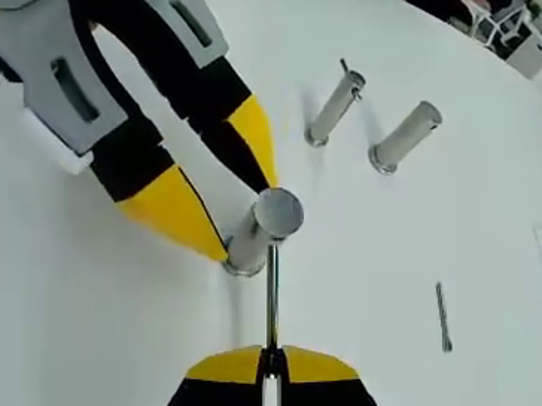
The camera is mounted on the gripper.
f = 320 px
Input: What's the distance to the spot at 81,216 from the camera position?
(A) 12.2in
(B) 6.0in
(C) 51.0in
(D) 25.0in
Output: B
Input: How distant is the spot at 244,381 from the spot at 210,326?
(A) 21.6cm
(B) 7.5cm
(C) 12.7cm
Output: B
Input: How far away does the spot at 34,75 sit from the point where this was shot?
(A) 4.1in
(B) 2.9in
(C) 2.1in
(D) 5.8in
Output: B
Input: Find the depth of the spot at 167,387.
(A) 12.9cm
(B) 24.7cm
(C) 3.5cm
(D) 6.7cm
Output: A
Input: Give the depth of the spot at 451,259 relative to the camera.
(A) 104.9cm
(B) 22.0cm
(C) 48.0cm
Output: B
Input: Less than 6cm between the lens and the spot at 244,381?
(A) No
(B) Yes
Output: A
